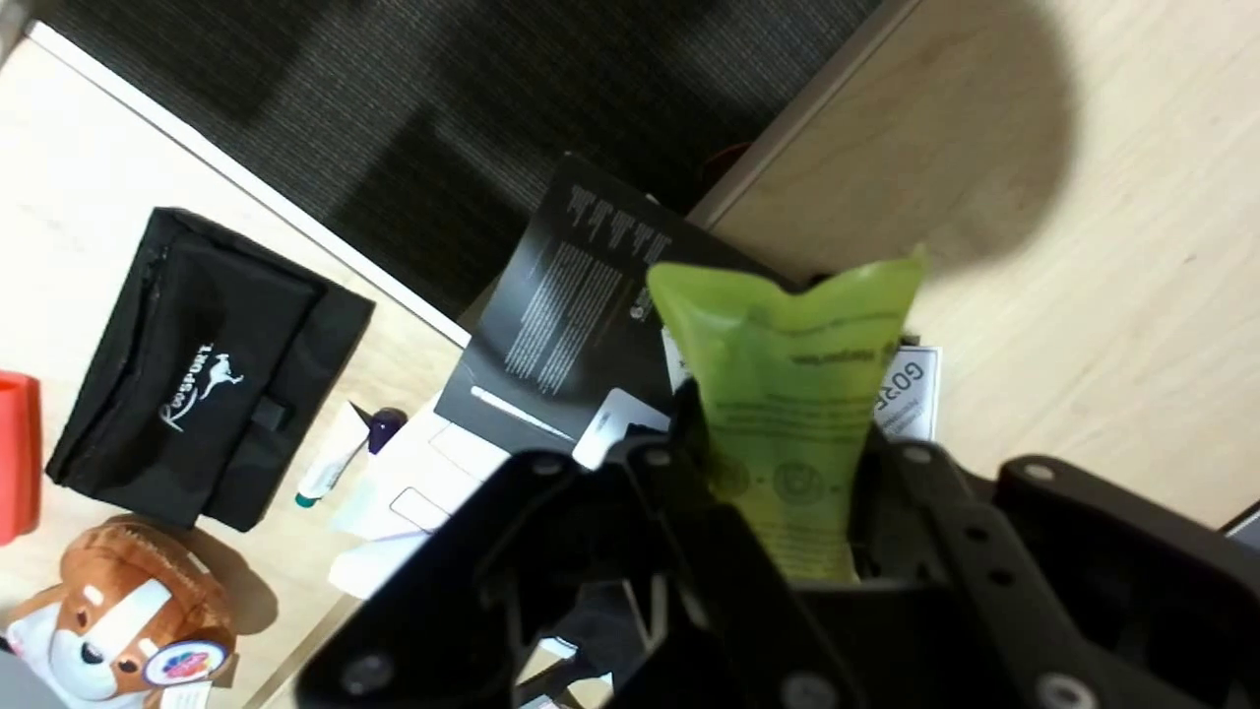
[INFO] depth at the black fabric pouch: 36 centimetres
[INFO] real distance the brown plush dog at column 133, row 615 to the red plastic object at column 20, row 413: 12 centimetres
